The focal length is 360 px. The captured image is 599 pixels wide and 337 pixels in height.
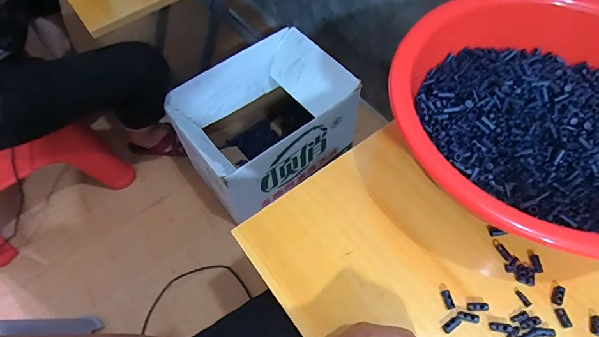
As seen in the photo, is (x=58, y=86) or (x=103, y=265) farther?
(x=103, y=265)

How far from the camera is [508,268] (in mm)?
385

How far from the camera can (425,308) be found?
0.37 m

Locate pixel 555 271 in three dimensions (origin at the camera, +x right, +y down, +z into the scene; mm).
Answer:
(267, 108, 379)

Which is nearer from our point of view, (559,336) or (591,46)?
(559,336)

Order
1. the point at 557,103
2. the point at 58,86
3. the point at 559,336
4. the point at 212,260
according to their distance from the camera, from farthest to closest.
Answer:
the point at 212,260 → the point at 58,86 → the point at 557,103 → the point at 559,336

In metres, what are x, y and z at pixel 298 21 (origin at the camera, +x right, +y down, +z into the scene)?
(-0.003, -0.520, 1.284)

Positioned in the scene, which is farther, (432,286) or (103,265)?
(103,265)

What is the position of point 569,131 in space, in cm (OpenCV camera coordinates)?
(29.2, -4.0, 39.2)

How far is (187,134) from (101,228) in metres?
0.41

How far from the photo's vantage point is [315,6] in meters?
1.17

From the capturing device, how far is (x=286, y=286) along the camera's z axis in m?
0.39

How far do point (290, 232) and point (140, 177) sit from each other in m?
0.74

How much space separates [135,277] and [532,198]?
2.847 feet

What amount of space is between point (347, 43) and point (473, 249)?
2.732ft

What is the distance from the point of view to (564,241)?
303 millimetres

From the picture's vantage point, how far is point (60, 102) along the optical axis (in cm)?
73.4

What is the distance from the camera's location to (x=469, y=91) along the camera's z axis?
421 millimetres

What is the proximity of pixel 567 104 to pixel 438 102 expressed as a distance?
13.4 centimetres

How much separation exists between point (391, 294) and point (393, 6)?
71.7 cm

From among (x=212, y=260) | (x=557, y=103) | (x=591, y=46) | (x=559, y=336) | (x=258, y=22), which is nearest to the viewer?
(x=559, y=336)

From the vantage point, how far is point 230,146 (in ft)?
3.54

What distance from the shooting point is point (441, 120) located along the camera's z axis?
16.18 inches
